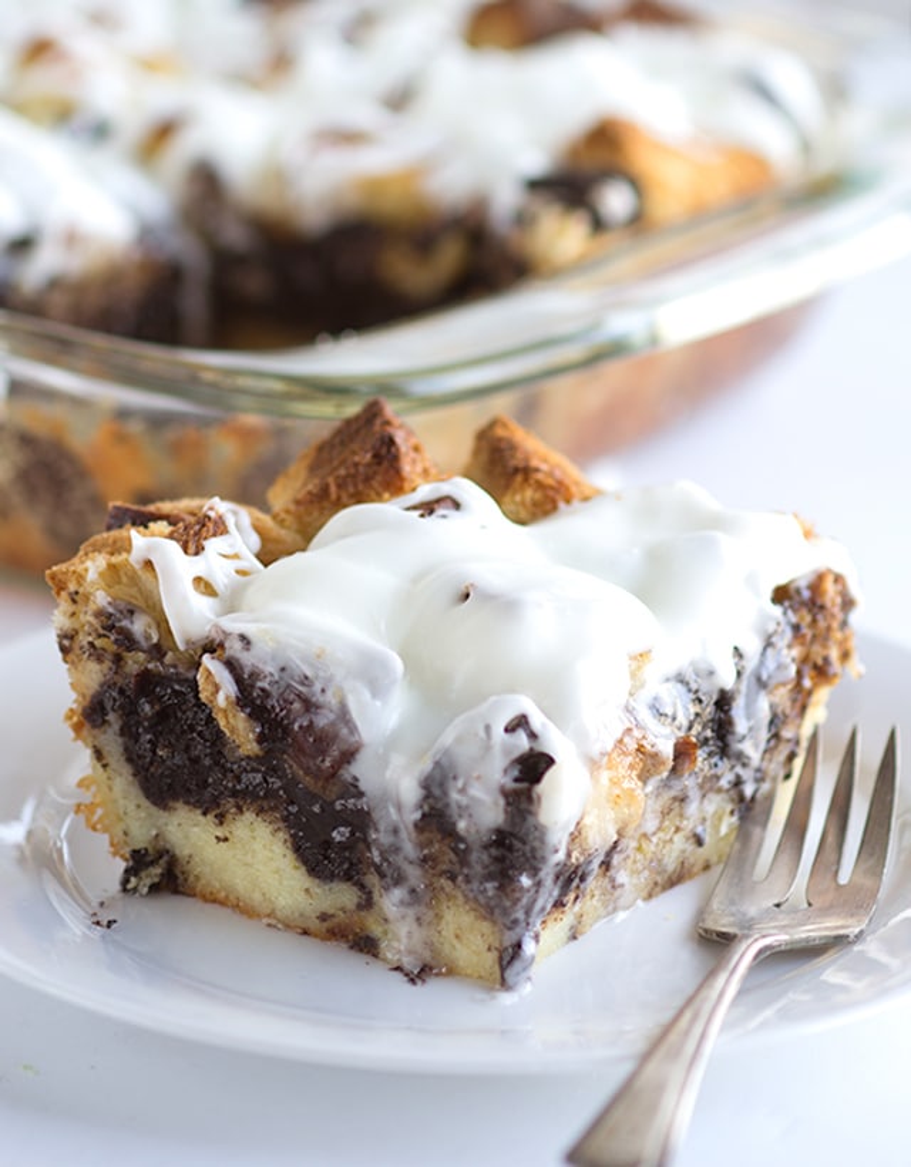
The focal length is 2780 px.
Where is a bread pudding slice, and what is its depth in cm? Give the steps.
Pixel: (441, 692)
Edge pixels: (71, 715), (851, 663)
Apparent size = √((851 − 71)² + (715 − 663)²) = 782 px
Real size ≈ 9.8 cm
Distance = focal length × real size / apparent size = 2780 × 9.8 / 782 = 34.8 cm
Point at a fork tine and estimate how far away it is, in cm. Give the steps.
Pixel: (834, 828)
Edge pixels: (817, 905), (856, 726)
Apparent size = √((856 − 817)² + (905 − 726)²) = 183 px
Real size ≈ 2.4 cm
Distance = focal length × real size / apparent size = 2780 × 2.4 / 183 = 36.5 cm
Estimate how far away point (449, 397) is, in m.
0.445
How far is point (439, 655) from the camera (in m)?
0.333
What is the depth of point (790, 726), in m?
0.376
